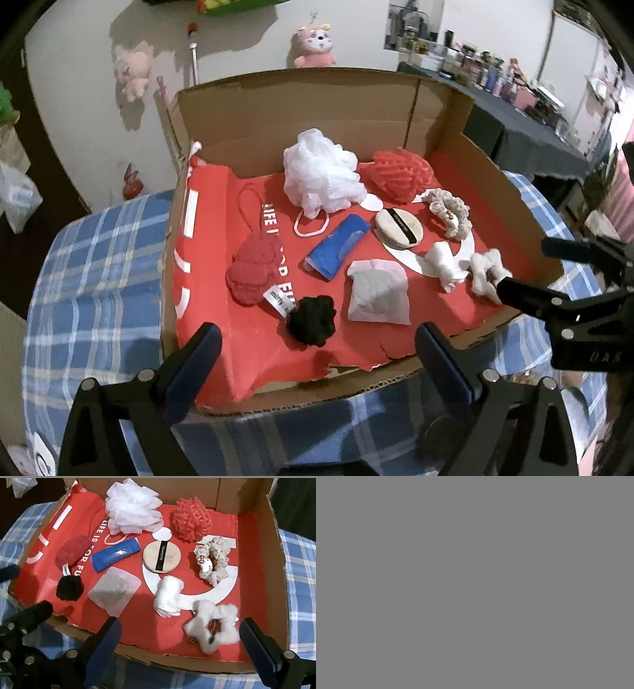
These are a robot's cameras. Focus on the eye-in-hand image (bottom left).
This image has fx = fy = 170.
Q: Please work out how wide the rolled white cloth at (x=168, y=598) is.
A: 1.2in
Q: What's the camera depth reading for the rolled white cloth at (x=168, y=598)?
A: 7.3in
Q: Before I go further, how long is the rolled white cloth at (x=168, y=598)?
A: 1.9in
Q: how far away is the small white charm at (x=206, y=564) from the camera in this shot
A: 8.0in
